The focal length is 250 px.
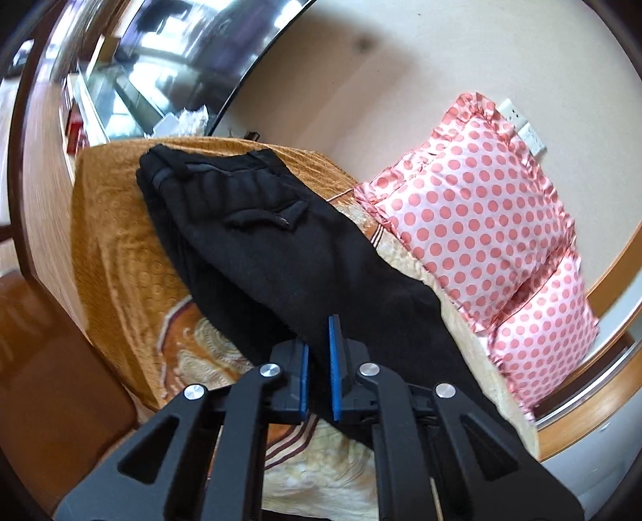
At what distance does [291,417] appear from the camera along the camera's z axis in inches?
2.55

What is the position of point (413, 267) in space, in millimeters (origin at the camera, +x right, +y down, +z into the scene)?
(190, 12, 476)

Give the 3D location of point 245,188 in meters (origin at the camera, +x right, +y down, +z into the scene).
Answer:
(-0.065, -0.064, 0.203)

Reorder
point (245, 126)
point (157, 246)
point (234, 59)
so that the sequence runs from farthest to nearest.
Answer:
point (245, 126) → point (234, 59) → point (157, 246)

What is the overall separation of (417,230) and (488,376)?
1.242 feet

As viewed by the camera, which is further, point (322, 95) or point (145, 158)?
point (322, 95)

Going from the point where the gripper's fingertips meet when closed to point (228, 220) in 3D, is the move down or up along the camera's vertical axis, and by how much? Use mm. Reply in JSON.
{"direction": "up", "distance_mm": 64}

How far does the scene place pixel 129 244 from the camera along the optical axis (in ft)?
0.41

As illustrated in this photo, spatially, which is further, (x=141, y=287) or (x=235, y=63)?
(x=235, y=63)

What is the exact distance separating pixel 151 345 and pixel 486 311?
2.163ft

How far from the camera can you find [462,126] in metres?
0.49

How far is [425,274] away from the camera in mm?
509

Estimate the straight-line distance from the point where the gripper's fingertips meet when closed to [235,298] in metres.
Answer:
0.05

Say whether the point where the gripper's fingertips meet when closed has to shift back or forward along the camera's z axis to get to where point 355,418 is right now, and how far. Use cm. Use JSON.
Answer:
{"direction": "back", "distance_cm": 6.6}

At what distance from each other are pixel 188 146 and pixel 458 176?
1.754ft

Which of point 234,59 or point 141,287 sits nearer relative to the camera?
point 141,287

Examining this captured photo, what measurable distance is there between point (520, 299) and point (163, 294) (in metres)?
0.81

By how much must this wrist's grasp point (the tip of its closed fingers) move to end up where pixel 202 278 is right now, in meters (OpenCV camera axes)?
(-0.071, -0.024, 0.007)

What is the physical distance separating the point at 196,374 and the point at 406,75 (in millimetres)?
777

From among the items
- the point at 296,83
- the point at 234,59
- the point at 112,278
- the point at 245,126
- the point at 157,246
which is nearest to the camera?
the point at 112,278

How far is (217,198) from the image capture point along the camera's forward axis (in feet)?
0.55

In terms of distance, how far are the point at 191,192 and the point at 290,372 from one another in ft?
0.47

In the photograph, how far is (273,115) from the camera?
2.269 ft

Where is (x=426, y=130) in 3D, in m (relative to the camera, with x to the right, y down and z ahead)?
(0.289, -0.357, 0.556)

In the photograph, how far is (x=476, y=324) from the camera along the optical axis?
0.51 meters

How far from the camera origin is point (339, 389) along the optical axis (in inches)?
2.82

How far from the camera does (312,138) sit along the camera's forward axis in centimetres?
68.4
